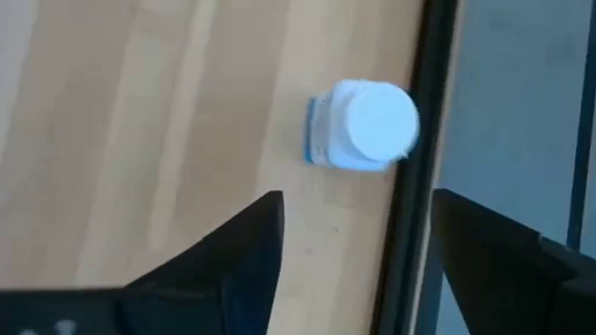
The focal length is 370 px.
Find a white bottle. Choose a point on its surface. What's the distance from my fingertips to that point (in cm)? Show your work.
Where the fingertips would meet: pixel (361, 208), depth: about 10.9 cm
White bottle: pixel (363, 116), depth: about 18.5 cm
Ahead = object depth - fingertip depth = 18.5 - 10.9 = 7.6 cm
Right of the fingertips: about 0.8 cm
Down from the fingertips: about -3.3 cm
Total distance = sqrt(ahead^2 + right^2 + down^2) = sqrt(7.6^2 + 0.8^2 + (-3.3)^2) = 8.3 cm
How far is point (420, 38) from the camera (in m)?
0.286
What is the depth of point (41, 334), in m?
0.035
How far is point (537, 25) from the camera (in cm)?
135.2
